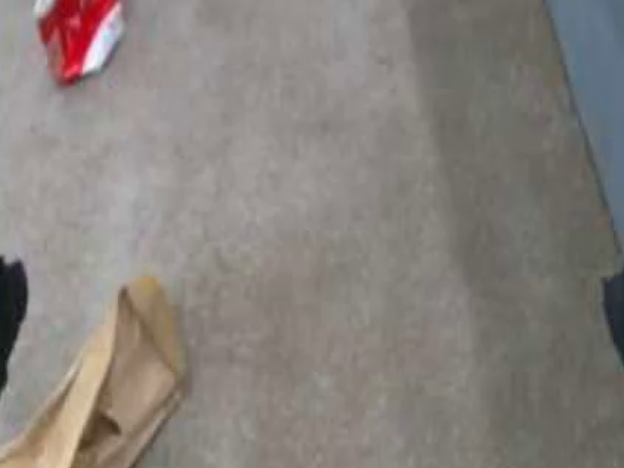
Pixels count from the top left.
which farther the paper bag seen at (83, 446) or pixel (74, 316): Pixel (74, 316).
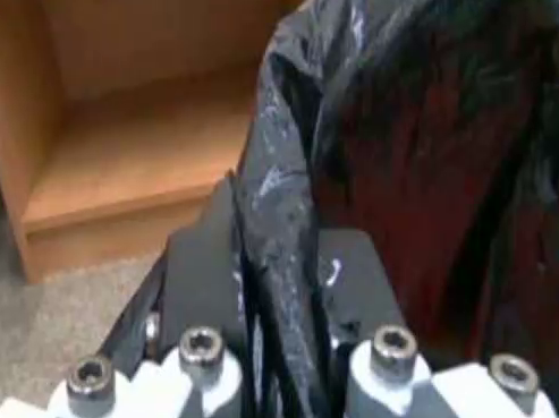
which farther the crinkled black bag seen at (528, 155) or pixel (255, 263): The crinkled black bag seen at (528, 155).
